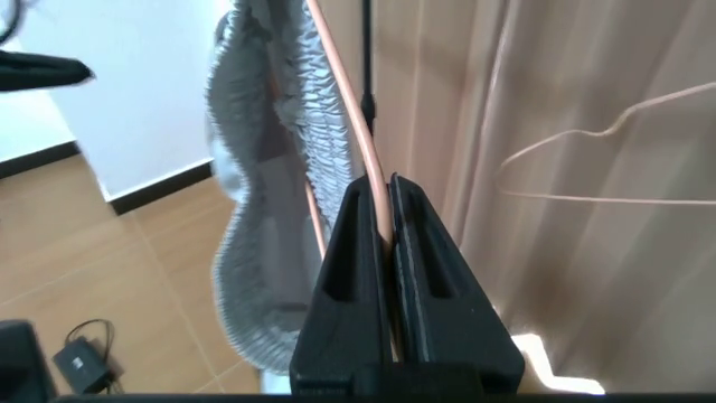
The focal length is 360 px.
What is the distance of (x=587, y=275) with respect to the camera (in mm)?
847

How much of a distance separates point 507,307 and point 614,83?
71.8 cm

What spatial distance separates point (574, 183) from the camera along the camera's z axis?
2.424 feet

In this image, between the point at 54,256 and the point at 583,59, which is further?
the point at 54,256

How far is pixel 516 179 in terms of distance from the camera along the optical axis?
2.724 feet

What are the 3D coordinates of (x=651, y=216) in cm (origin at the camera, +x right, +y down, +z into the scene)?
(55.4, 2.9, 67.7)

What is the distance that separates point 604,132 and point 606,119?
0.088 feet

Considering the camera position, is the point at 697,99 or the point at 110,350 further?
the point at 110,350

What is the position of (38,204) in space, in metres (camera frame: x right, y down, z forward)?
(-1.883, 0.018, 2.113)

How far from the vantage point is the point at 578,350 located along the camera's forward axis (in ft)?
3.243

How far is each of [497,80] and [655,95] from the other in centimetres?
26.0

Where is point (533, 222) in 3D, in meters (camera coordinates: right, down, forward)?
(0.419, 0.050, 0.862)

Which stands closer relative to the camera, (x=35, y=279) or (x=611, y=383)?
(x=611, y=383)

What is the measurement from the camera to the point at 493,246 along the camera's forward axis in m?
0.998

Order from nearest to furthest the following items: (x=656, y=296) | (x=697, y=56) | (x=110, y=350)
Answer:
(x=697, y=56) < (x=656, y=296) < (x=110, y=350)

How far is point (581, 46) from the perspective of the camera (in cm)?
60.4

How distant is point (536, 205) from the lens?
83.3 cm

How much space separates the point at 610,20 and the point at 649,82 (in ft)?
0.382

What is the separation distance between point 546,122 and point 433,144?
0.290 meters

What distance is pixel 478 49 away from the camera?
0.728 m

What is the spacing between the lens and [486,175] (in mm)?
882

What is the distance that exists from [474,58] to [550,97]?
0.170 m

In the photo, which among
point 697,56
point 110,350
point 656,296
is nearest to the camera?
point 697,56
